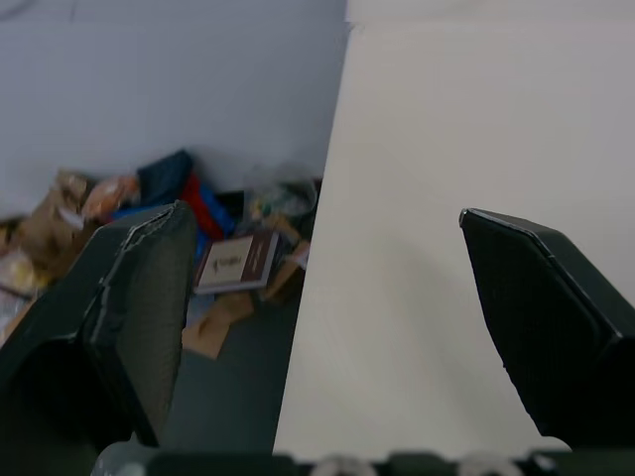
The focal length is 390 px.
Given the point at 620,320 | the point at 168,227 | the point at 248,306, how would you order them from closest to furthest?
the point at 620,320 → the point at 168,227 → the point at 248,306

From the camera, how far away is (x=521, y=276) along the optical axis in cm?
7.4

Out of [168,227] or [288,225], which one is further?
[288,225]

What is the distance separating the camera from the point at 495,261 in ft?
0.277

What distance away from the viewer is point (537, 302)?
0.070 metres

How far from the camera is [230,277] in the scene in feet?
3.133

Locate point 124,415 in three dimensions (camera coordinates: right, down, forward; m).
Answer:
(-0.031, 0.029, 0.062)

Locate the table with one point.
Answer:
(446, 149)

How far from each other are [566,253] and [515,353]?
22 mm

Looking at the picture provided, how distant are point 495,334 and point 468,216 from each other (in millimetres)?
30

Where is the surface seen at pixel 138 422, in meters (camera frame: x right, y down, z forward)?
(-0.029, 0.031, 0.063)

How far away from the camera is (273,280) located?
0.939 metres

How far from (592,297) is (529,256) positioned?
0.013m

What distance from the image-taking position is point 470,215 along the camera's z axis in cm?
9.8

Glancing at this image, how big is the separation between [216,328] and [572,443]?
962 millimetres

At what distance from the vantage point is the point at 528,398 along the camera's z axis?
0.073 metres

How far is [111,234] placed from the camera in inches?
2.78

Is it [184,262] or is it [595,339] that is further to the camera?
[184,262]
